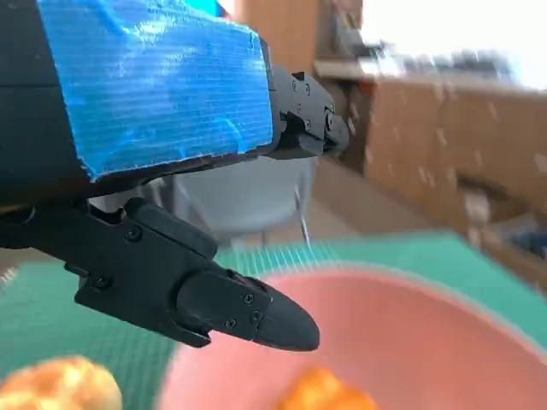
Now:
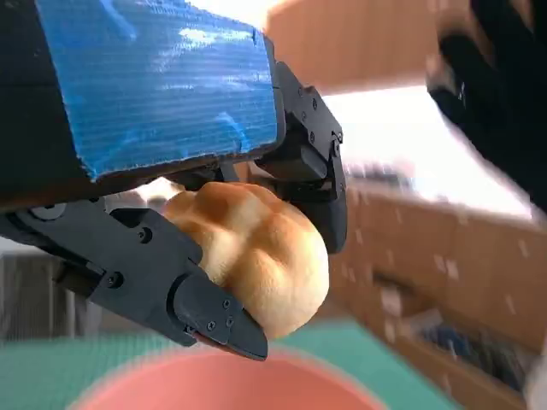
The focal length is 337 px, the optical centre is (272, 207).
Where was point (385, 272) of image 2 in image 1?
[472, 175]
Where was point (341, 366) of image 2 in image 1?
[442, 282]
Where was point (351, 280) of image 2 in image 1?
[430, 185]
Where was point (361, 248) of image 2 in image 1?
[444, 151]
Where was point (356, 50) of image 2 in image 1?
out of view
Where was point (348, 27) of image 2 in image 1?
out of view
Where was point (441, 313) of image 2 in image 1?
[537, 218]
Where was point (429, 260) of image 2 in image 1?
[528, 160]
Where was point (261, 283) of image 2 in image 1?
moved
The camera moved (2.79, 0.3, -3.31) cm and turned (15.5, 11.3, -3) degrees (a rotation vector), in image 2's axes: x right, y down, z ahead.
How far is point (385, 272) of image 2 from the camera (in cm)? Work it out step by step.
Same point in image 1: (472, 175)
Lens distortion: small
Corrected for the turn = (472, 175) rotated by (-15.5, -11.3, 3) degrees = (391, 274)
Parallax in x = 391 - 385 = 6 px, too small to triangulate
Estimated depth: about 206.2 cm
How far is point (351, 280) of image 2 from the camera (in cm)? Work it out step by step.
Same point in image 1: (430, 185)
Lens distortion: small
Corrected for the turn = (430, 185) rotated by (-15.5, -11.3, 3) degrees = (356, 282)
Parallax in x = 356 - 351 = 5 px, too small to triangulate
Estimated depth: about 227.8 cm
